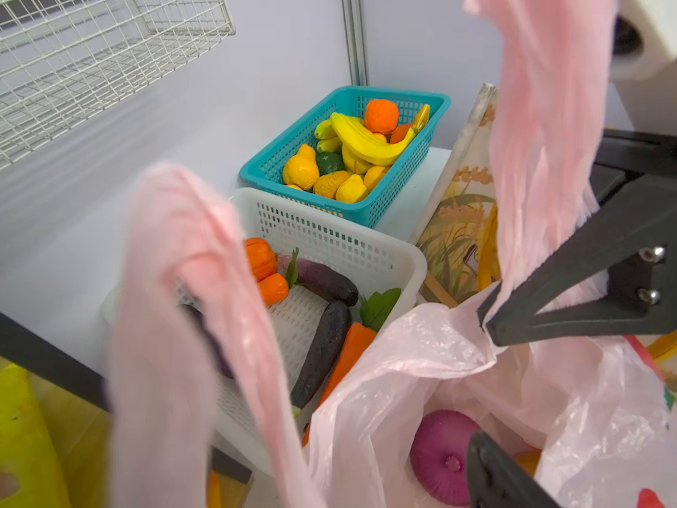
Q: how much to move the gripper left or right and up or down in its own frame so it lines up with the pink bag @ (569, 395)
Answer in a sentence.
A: The in-plane displacement from the gripper axis to the pink bag @ (569, 395) amounts to 11.2 cm to the right and 2.9 cm down.
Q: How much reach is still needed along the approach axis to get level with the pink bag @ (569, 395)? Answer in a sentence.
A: In the gripper's forward direction, the gap from the tips to the pink bag @ (569, 395) measures 4.7 cm.
